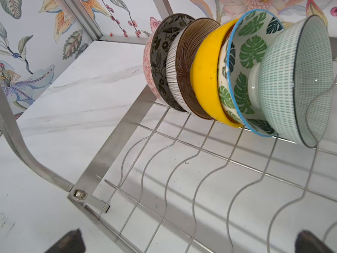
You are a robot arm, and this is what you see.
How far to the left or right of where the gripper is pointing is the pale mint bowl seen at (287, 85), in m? Just about 0.075 m right.
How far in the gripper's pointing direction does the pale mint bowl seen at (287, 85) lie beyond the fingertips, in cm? Still 9.8 cm.
